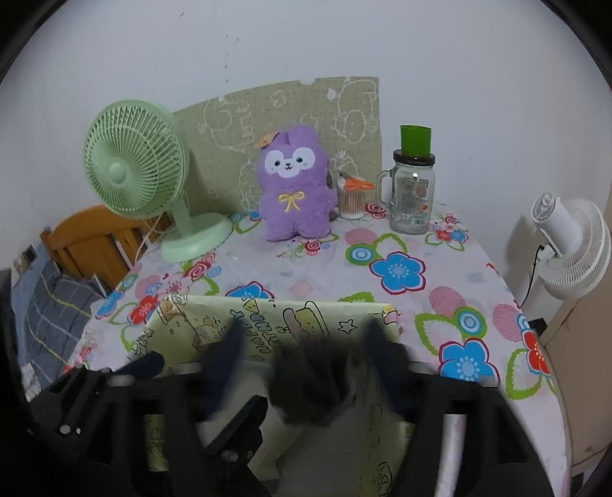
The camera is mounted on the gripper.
After exchanging the two side halves of this picture, would the right half contain the green desk fan? Answer: yes
If a pointer landed on the purple plush toy when it was meant for the green desk fan, which direction would correct it, left or right? Answer: left
If the two objects were slid sideways until they lined up along the camera's line of sight, which would be blocked from view, the purple plush toy or the green desk fan? Answer: the purple plush toy
Suppose we store range-from-camera for the green desk fan and the purple plush toy. Which gets the maximum of the two ranges, the purple plush toy or the green desk fan? Answer: the purple plush toy
